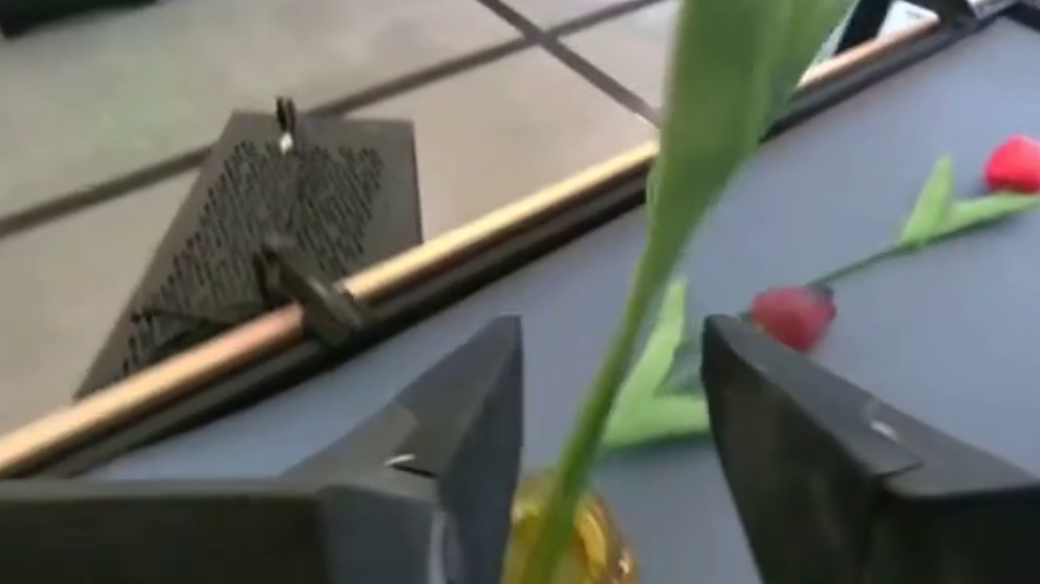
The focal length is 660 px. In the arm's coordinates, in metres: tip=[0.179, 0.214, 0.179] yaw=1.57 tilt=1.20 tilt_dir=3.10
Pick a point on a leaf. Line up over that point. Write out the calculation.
Leaf: at (931, 209)
Going straight down, the gripper lands: below the picture
Offset right in the picture ≈ 0.244 m
Offset up in the picture ≈ 0.251 m
Picture right, in the arm's axes = (cos(yaw), sin(yaw)) = (cos(1.57), sin(1.57)) = (0.001, 1.000)
Picture up, in the arm's axes = (-sin(yaw), cos(yaw)) = (-1.000, 0.001)
Move = offset right × picture right + offset up × picture up = 0.244 × (0.001, 1.000) + 0.251 × (-1.000, 0.001) = (-0.251, 0.244) m
Goal = tip + move = (0.179, 0.214) + (-0.251, 0.244) = (-0.072, 0.458) m
Length of the move = √((-0.251)² + 0.244²) = 0.350 m
Lined up already (within 0.02 m)? 0.350 ≥ 0.02, so no
